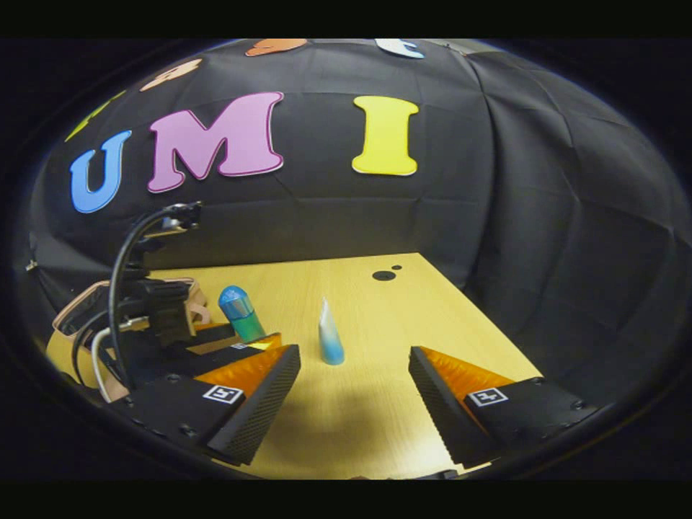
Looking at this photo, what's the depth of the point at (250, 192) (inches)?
Approximately 19.5 in.
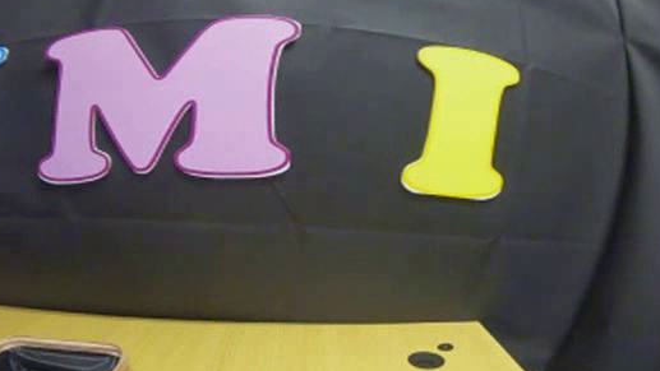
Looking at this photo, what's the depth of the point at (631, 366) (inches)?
Approximately 21.5 in.
